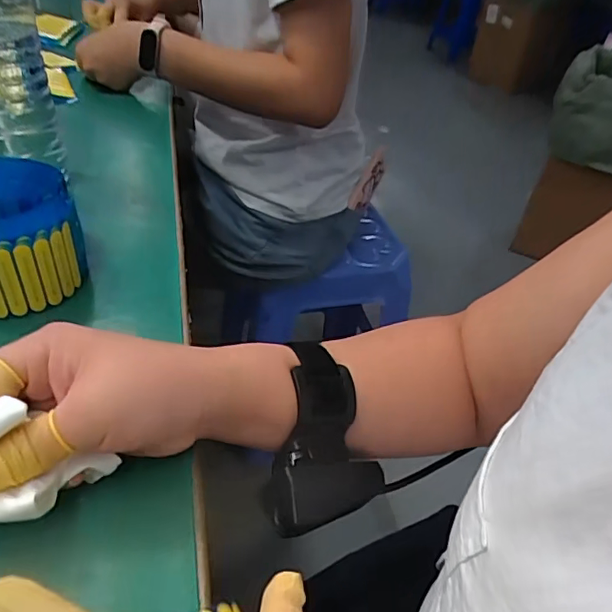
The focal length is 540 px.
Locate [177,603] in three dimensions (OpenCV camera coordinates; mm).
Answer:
(-56, 129, 227)

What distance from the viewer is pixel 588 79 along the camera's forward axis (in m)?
1.50

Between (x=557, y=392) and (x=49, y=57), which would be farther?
(x=49, y=57)

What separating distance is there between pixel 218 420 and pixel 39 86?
324mm

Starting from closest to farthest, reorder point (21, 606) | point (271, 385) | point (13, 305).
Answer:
point (21, 606), point (271, 385), point (13, 305)

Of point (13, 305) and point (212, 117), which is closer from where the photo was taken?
point (13, 305)

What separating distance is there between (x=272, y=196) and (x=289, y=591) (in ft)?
1.96

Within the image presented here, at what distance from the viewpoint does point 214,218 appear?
77.6cm

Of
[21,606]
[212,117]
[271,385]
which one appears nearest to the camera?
[21,606]

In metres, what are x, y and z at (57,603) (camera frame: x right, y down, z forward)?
(-0.080, 0.096, 0.168)

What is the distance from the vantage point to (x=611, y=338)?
0.642 feet

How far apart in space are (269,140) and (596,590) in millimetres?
659

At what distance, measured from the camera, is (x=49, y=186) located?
1.243ft

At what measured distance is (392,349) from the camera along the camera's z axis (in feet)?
1.08

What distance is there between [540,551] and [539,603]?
16 mm

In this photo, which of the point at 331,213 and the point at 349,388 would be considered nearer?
the point at 349,388

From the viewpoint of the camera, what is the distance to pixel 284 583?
22.2 cm

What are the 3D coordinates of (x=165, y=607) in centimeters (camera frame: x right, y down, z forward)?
(-6.0, 12.9, 22.4)

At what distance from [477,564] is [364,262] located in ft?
2.34

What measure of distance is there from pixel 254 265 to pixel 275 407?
1.734ft

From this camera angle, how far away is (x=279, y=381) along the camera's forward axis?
281mm

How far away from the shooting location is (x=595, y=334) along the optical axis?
204mm

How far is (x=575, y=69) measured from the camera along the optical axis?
155.1 centimetres
